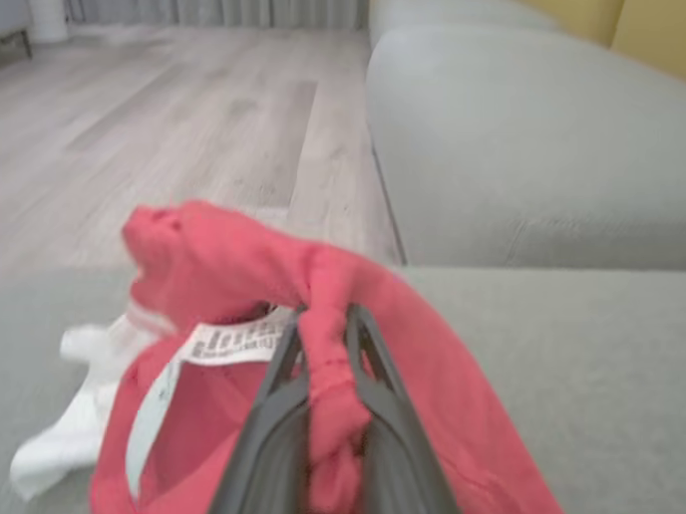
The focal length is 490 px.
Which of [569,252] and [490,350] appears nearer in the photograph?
[490,350]

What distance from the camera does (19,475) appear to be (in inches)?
7.43

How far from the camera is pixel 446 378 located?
15.0 cm

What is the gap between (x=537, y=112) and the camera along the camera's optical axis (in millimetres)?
699

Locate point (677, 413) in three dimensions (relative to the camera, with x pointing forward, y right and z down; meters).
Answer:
(0.235, 0.164, 0.077)

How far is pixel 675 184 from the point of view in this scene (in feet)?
1.782

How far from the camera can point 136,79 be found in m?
2.124

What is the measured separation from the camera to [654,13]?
1.214m

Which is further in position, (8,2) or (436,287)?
(8,2)

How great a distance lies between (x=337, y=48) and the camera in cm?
280.4

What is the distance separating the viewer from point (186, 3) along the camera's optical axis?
10.631 feet

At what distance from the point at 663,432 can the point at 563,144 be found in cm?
45.6

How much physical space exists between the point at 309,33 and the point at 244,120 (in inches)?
66.40

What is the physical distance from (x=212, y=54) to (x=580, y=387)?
8.867ft

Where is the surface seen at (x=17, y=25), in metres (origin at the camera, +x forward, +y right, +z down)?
(2.262, -1.538, -1.099)

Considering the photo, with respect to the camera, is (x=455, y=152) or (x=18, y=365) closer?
(x=18, y=365)

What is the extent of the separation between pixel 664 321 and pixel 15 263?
109.1cm

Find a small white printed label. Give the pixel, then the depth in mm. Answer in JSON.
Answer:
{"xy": [235, 341], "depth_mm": 127}
